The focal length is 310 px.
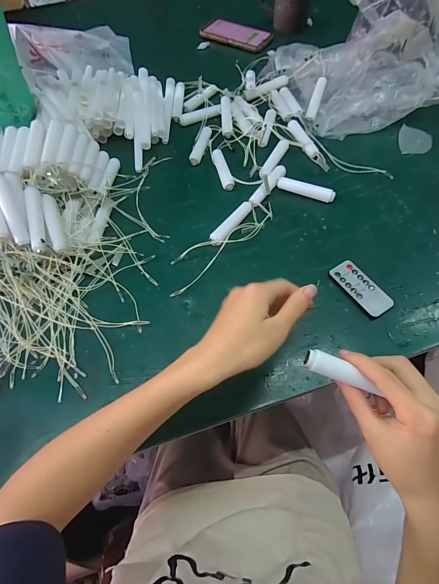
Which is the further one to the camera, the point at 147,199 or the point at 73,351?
the point at 147,199

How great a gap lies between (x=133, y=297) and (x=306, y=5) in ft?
2.798

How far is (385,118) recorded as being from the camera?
56.5 centimetres

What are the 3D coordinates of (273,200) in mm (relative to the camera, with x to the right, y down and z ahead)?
(86, -146, 492)

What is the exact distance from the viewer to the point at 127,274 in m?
0.436

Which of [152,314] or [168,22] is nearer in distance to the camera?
[152,314]

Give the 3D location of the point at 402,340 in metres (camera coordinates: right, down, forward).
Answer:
(0.228, 0.060, 0.383)

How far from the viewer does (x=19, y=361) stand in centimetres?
37.7

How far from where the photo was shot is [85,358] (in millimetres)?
380

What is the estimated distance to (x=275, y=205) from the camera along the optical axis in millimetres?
488

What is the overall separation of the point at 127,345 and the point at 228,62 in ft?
2.377

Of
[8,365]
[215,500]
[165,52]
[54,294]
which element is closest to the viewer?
[8,365]

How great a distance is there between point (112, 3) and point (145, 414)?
115.4cm

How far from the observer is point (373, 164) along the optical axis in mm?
534

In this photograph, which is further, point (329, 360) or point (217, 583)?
point (217, 583)

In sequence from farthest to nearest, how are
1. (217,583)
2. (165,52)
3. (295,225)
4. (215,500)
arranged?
(165,52) → (215,500) → (295,225) → (217,583)

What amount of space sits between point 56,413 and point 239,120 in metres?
0.560

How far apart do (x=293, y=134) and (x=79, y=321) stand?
0.476 m

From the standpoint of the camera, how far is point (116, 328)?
398 mm

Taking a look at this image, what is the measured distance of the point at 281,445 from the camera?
55.5cm

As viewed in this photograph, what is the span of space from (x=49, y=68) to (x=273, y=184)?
60.3cm

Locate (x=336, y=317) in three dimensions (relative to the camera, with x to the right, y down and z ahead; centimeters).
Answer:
(15.1, 3.2, 39.6)

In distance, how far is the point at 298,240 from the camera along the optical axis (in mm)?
458
